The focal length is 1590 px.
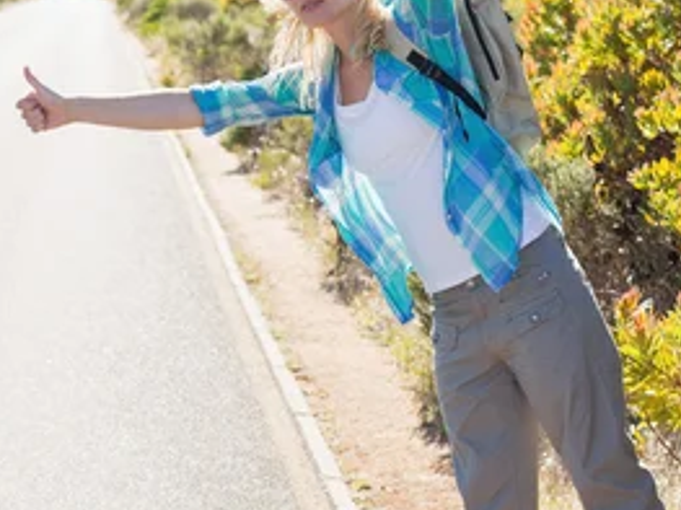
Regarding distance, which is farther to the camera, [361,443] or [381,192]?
[361,443]

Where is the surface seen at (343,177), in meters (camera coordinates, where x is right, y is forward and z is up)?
(0.01, 4.43, 0.22)

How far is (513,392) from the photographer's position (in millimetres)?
4337

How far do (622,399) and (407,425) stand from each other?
4034 millimetres

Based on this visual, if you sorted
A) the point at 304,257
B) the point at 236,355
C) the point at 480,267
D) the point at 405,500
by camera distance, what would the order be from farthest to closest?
the point at 304,257
the point at 236,355
the point at 405,500
the point at 480,267

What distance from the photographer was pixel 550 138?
27.4 feet

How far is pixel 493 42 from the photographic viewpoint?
4.21 meters

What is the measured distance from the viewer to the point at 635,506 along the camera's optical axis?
13.9 feet

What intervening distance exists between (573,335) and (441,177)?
536 millimetres

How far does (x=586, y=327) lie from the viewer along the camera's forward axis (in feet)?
13.7

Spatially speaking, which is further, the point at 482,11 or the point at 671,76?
the point at 671,76

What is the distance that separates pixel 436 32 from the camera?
413cm

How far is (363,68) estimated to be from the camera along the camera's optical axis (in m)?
4.23

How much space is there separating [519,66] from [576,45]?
3733 millimetres

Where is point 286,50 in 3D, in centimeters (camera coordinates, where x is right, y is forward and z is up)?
(-16, 456, 58)

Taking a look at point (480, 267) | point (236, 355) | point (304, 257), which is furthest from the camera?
point (304, 257)

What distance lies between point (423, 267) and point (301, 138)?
45.0 ft

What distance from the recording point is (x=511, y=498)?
4369 millimetres

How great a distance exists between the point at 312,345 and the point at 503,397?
233 inches

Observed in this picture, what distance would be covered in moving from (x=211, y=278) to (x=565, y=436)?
8429 millimetres

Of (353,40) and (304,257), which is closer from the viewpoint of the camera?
(353,40)

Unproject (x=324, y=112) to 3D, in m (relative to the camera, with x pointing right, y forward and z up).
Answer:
(-0.04, 4.33, 0.39)

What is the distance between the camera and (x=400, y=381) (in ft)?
29.8
